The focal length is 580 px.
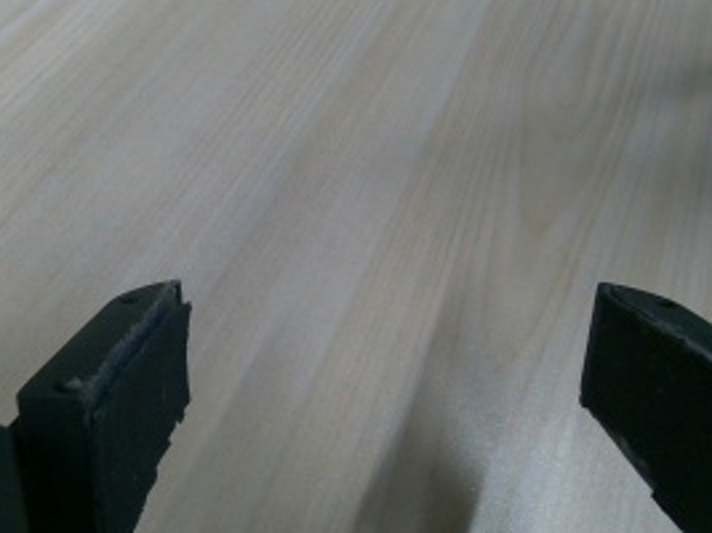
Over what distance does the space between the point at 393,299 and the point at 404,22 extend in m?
0.102

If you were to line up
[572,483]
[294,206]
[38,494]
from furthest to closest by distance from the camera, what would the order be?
[294,206] > [572,483] > [38,494]

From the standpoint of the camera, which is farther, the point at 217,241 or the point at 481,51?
the point at 481,51

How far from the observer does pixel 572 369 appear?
5.50 inches

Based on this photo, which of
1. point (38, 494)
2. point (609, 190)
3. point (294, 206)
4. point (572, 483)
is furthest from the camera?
point (609, 190)

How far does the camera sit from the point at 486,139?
0.564 ft

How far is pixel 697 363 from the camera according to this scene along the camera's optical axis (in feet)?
0.247

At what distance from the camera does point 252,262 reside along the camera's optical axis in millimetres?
139

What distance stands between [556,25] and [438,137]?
0.074 metres

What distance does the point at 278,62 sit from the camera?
17.3cm

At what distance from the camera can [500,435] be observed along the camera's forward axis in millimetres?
128

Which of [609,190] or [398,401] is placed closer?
[398,401]

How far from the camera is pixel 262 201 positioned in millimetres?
148

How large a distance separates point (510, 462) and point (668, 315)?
56 mm

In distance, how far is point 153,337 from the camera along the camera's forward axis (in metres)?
0.080

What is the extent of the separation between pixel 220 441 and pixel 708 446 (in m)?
0.085

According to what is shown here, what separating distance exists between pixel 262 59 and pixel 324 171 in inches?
1.73

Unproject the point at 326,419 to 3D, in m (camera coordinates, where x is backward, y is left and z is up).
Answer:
(-0.123, 0.006, -0.033)

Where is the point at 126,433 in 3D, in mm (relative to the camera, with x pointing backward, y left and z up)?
(-71, 29, -21)

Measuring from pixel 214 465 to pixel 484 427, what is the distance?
0.193 ft

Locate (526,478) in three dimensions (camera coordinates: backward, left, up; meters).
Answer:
(-0.125, -0.037, -0.046)

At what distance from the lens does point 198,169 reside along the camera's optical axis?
0.489 ft

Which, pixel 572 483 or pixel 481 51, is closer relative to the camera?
pixel 572 483
